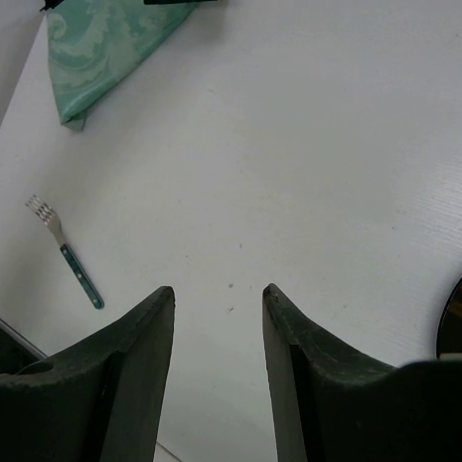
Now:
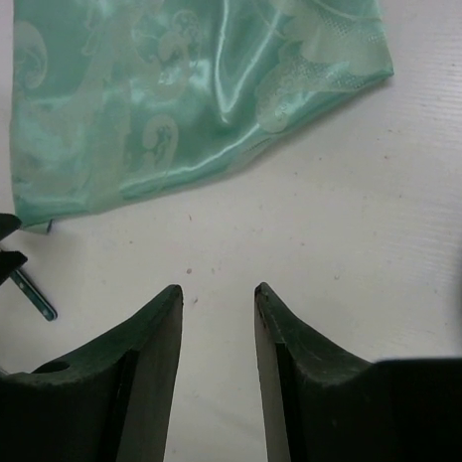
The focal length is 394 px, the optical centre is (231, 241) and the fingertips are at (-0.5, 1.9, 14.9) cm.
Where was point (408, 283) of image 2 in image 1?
[396, 316]
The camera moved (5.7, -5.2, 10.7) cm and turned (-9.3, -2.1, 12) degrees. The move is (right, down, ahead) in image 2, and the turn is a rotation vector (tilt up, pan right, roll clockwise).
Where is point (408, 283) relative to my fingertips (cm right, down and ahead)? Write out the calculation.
In image 1: (396, 316)
Lens distortion: small
Corrected for the turn = (396, 316) rotated by (9.3, 2.1, -12) degrees = (417, 215)
Parallax in y = 215 - 283 = -68 px
Pixels from centre = 215 - 241 = -26 px
Depth = (focal length * move down - pixels from centre * move ahead) / parallax = (394 * (-5.2) - (-26) * 10.7) / (-68) = (-2048.8 - (-278.2)) / (-68) = -1770.6 / (-68) = 26.0 cm
Right of the camera = (x - centre x) * depth / focal length = (408 - 231) * 26.0 / 394 = 11.7 cm
Down from the camera = (y - centre y) * depth / focal length = (283 - 241) * 26.0 / 394 = 2.8 cm
From the fingertips = (right, down, depth) - fingertips = (11.7, 2.8, 26.0) - (-0.5, 1.9, 14.9) = (12.2, 0.9, 11.1) cm
Between the fingers? no
